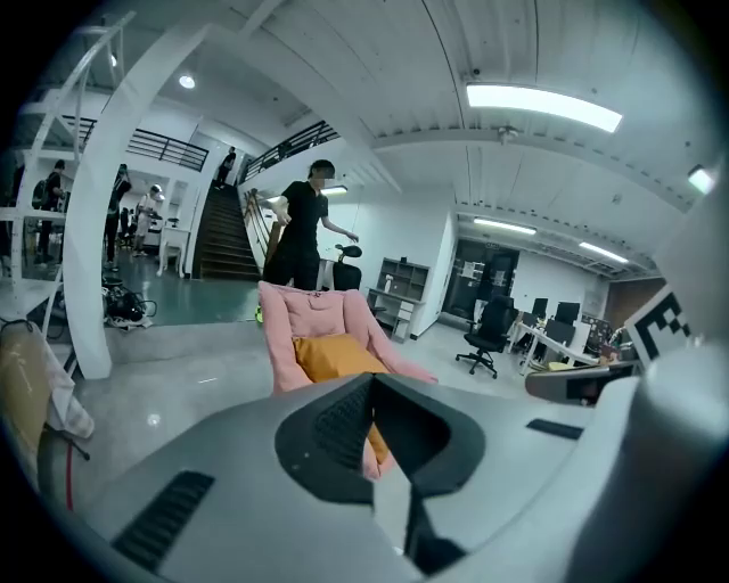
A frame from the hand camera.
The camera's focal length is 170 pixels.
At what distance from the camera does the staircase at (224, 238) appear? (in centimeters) 308.6
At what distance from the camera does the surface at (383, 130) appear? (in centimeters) 174.7
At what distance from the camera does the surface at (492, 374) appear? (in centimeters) 199.8
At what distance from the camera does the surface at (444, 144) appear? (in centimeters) 150.4
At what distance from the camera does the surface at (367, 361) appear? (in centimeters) 71.3
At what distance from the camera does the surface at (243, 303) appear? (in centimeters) 178.5
